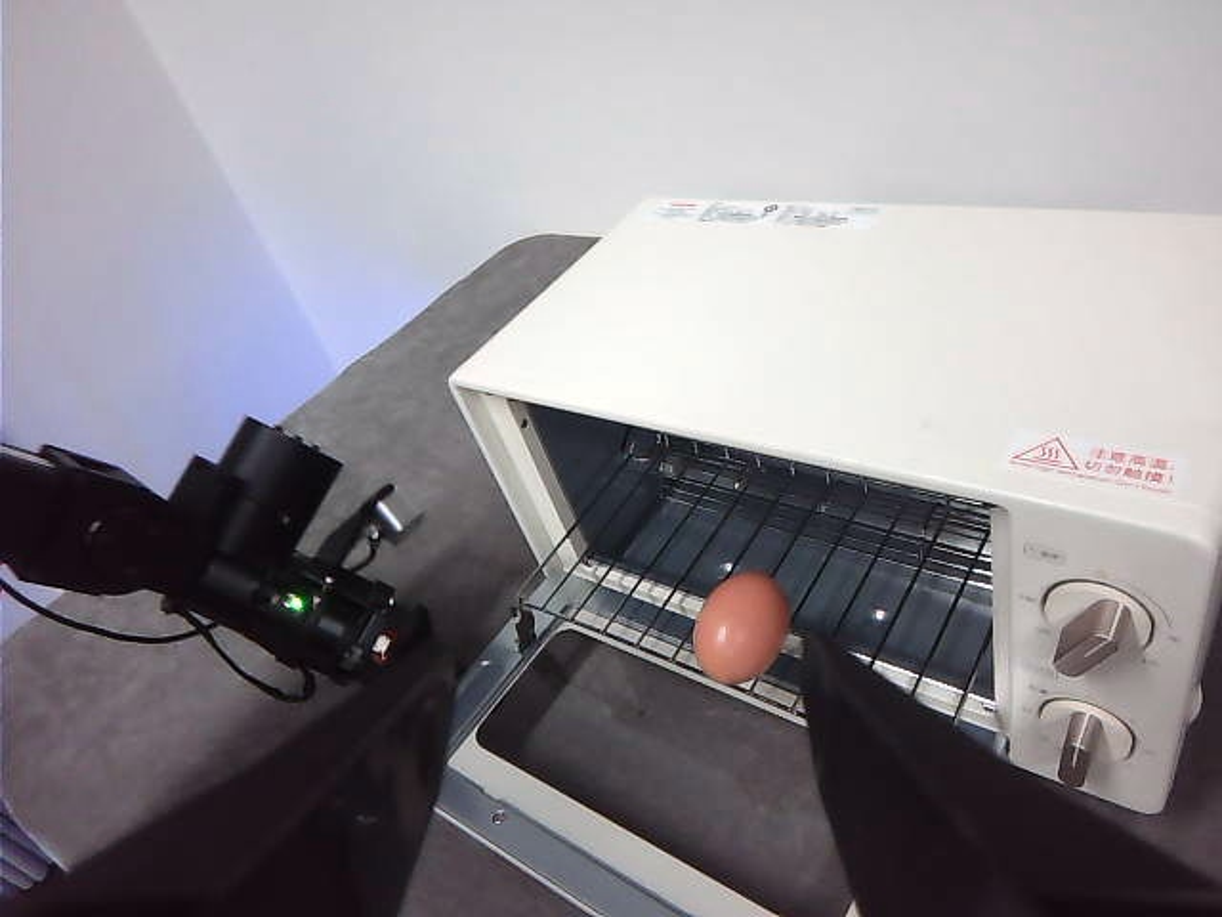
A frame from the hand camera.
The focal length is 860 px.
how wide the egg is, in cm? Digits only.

4.5

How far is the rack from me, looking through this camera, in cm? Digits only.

54.4

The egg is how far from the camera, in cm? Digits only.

44.0

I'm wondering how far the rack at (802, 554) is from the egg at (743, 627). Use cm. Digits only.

11.9

